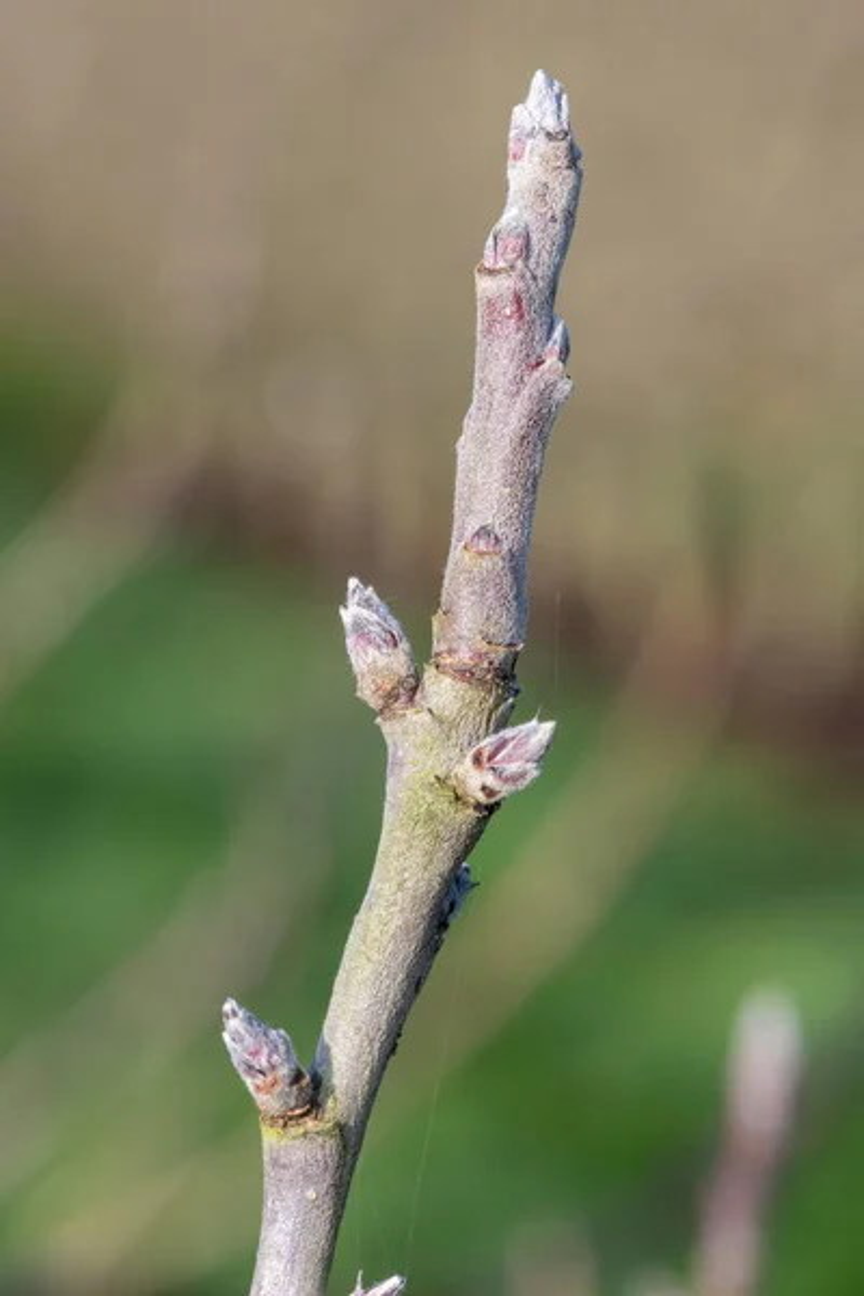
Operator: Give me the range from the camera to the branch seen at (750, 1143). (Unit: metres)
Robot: about 0.270 metres
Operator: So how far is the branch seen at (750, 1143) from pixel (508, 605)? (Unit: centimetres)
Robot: about 8.8 centimetres
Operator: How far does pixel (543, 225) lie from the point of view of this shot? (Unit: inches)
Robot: about 8.0 inches
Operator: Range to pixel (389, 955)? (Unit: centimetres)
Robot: about 21.3 centimetres
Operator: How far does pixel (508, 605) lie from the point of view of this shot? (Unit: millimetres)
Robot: about 207 millimetres
